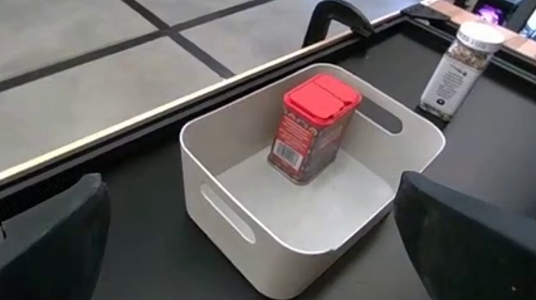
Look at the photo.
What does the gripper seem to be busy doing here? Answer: It seems to be putting containers into a bin or taking them out.
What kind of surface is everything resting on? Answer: Everything rests on a black tabletop with a raised edge.
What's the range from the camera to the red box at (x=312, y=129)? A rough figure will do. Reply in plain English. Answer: The depth is 34 centimeters.
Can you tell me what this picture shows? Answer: A light grey plastic bin holding a red-lidded spice container sits between two dark gripper fingers, with a clear, white-capped jar standing nearby.
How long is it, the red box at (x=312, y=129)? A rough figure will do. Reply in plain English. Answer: I'd put the red box at (x=312, y=129) at 10 centimeters.
